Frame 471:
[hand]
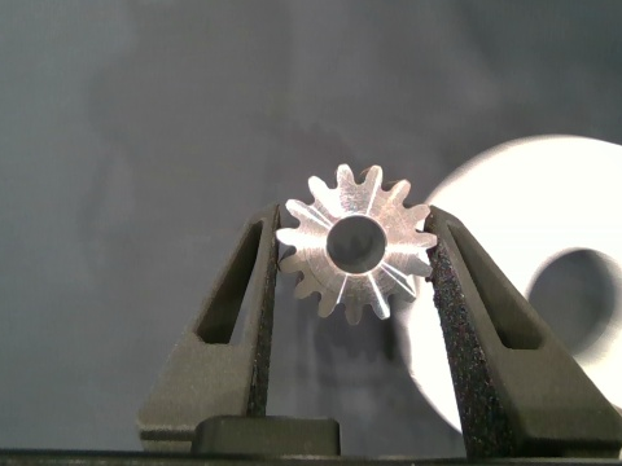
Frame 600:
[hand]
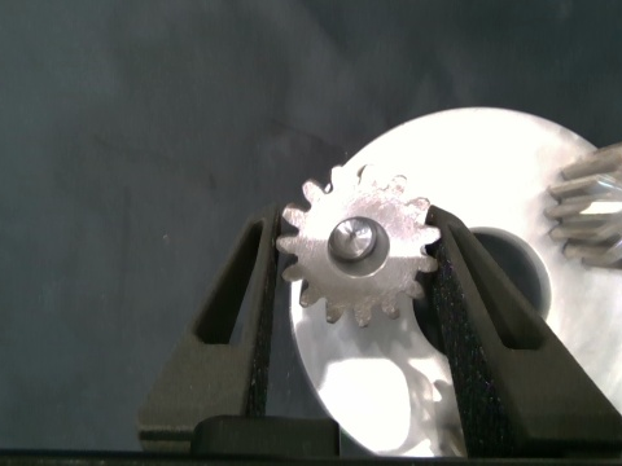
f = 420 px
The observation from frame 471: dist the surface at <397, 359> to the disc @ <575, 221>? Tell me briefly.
Best guess: 9.2 centimetres.
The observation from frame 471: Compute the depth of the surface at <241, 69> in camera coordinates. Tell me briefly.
Close to 17.1 centimetres.
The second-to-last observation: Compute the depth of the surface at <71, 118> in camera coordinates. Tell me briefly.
The depth is 17.1 centimetres.
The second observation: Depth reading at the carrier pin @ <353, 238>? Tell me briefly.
11.5 centimetres, roughly.
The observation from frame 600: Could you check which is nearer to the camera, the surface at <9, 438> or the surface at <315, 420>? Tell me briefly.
The surface at <315, 420> is nearer the lens.
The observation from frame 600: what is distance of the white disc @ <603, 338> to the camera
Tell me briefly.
The camera is 15.2 centimetres from the white disc @ <603, 338>.
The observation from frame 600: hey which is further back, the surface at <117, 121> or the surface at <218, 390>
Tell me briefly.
That's the surface at <117, 121>.
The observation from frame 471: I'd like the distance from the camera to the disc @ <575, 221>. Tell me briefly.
Estimated at 16.7 centimetres.
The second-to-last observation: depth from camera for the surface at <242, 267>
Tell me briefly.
About 9.7 centimetres from the camera.
